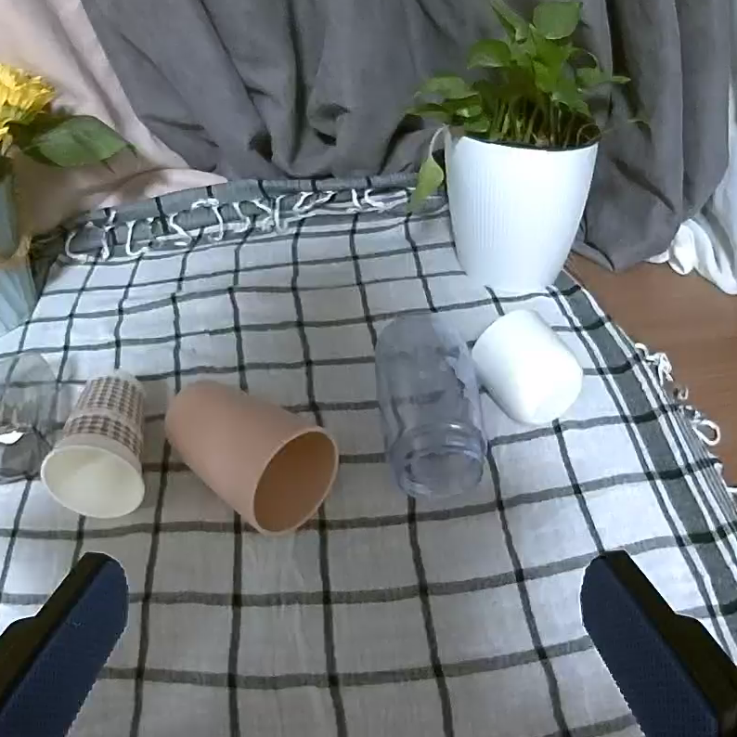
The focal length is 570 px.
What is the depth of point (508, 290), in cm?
53.5
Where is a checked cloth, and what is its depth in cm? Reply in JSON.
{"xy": [394, 672], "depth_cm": 29.5}
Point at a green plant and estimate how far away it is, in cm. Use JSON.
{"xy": [528, 85], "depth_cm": 41.2}
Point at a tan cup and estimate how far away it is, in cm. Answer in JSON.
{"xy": [265, 459], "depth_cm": 32.0}
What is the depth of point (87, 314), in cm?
55.5
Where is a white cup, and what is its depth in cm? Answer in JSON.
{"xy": [528, 370], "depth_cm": 38.3}
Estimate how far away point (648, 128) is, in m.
0.45
